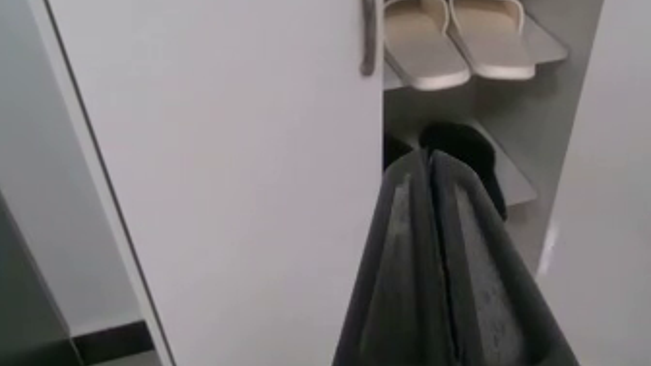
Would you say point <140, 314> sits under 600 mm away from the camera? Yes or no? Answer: No.
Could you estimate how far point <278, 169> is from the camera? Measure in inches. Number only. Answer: 20.8
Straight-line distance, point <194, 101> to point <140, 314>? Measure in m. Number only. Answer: 0.558
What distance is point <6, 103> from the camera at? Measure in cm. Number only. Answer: 70.6
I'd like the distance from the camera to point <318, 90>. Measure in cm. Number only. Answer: 49.7
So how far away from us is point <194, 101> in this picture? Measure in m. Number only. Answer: 0.477
